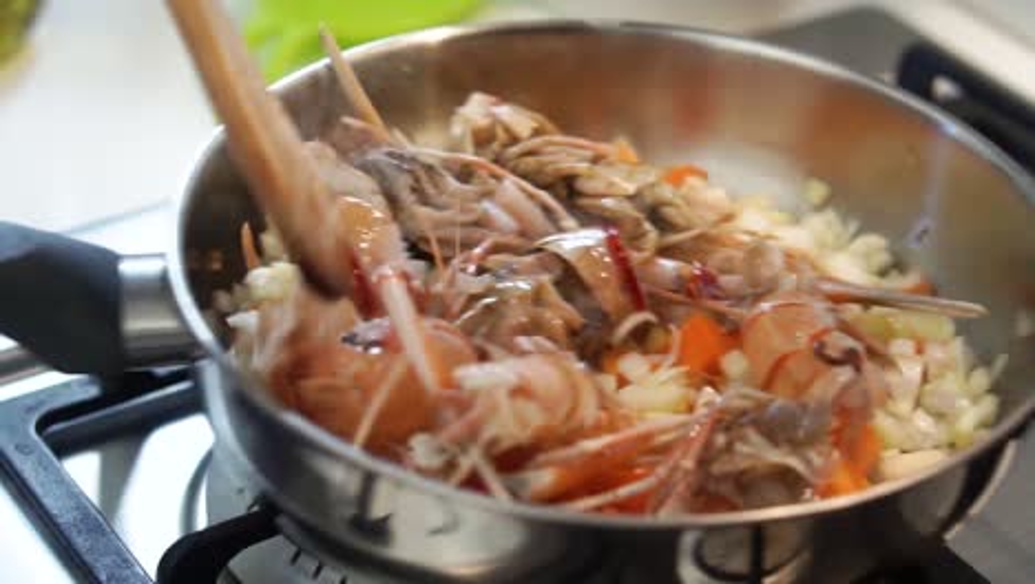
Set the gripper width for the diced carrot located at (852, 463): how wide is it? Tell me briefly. The width of the diced carrot located at (852, 463) is 1.3 cm.
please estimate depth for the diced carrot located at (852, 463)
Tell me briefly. In camera coordinates, the diced carrot located at (852, 463) has a depth of 60.4 cm.
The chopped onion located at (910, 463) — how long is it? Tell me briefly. The estimate for the length of the chopped onion located at (910, 463) is 1.9 cm.
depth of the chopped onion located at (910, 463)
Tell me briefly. The range from the camera to the chopped onion located at (910, 463) is 62.9 cm.
